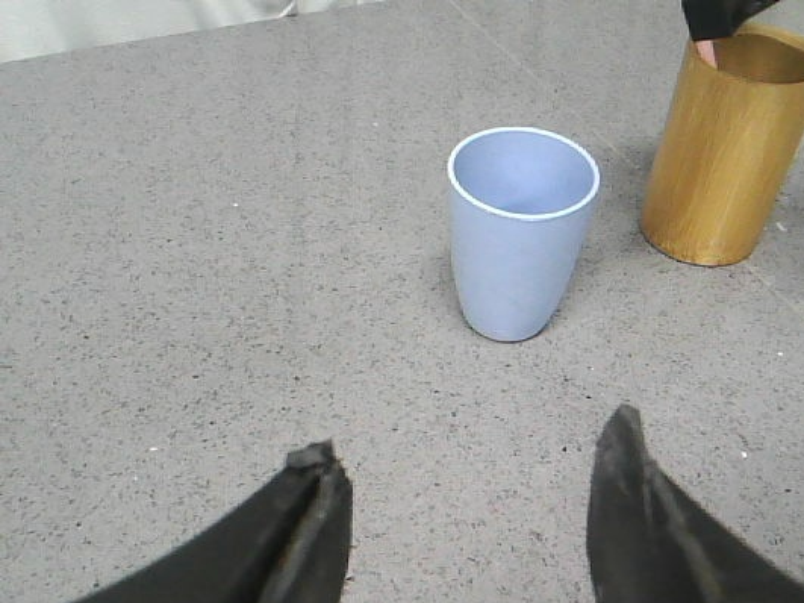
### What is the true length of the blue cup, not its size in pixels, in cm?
11.8 cm.

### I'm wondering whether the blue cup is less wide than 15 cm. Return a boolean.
True

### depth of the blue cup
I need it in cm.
42.6 cm.

